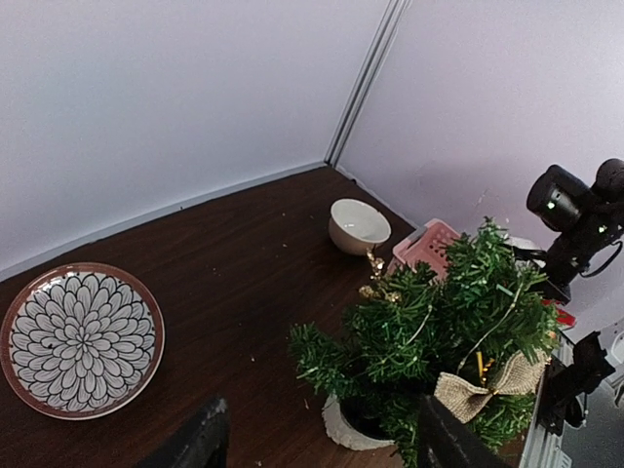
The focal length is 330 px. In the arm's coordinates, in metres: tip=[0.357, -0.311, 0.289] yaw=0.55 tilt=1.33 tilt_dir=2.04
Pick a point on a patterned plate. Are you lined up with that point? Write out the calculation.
Patterned plate: at (83, 331)
Going straight down, the gripper lands: below the image
Error right in the image: about -0.219 m
Error up in the image: about 0.135 m
Image right, in the arm's axes = (cos(yaw), sin(yaw)) = (cos(0.55), sin(0.55)) = (0.853, 0.523)
Image up, in the arm's axes = (-sin(yaw), cos(yaw)) = (-0.523, 0.853)
Move = error right * image right + error up * image up = -0.219 * (0.853, 0.523) + 0.135 * (-0.523, 0.853) = (-0.257, 0.001) m
New position = tip + move = (0.357, -0.311) + (-0.257, 0.001) = (0.100, -0.310) m
Distance to move = sqrt((-0.257)^2 + 0.001^2) = 0.257 m
Lined up (within 0.02 m)? 0.257 >= 0.02, so no
